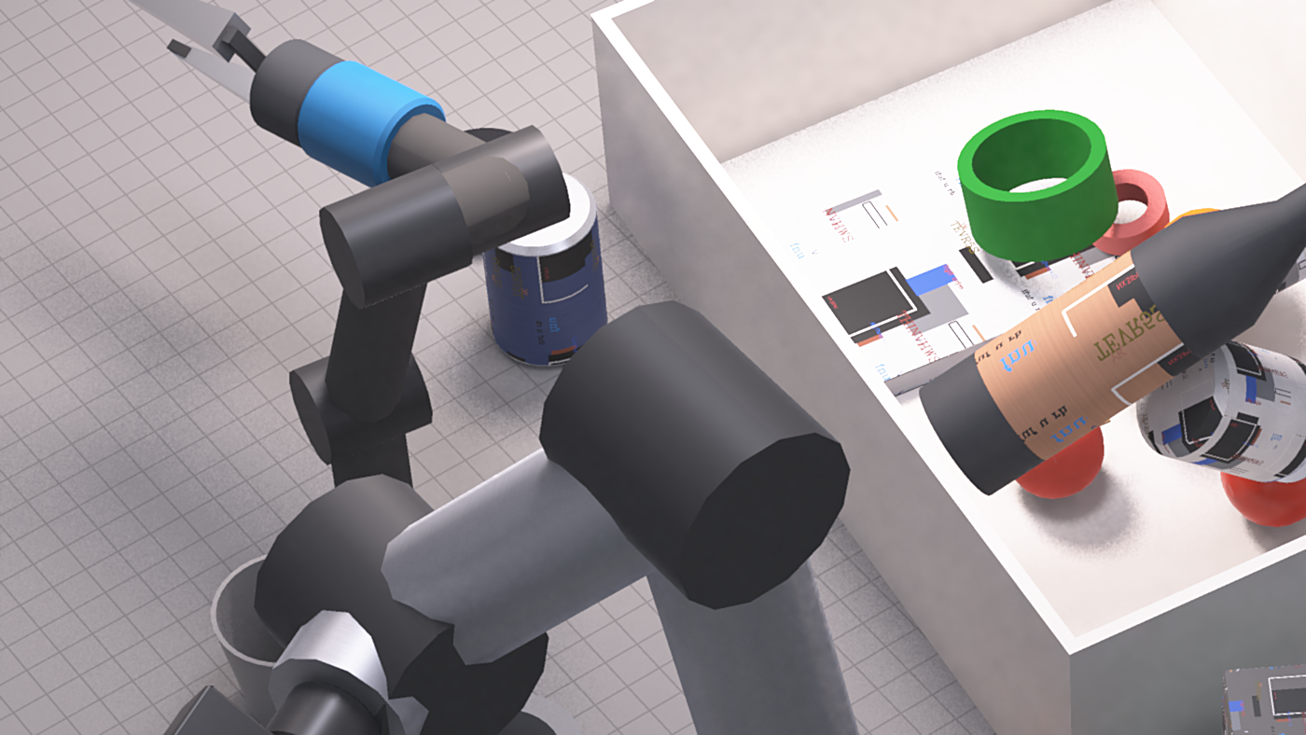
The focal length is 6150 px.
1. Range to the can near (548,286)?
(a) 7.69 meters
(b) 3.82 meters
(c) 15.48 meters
b
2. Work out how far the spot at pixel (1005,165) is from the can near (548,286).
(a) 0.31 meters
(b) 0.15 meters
a
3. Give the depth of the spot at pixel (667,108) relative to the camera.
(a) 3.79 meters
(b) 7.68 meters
a
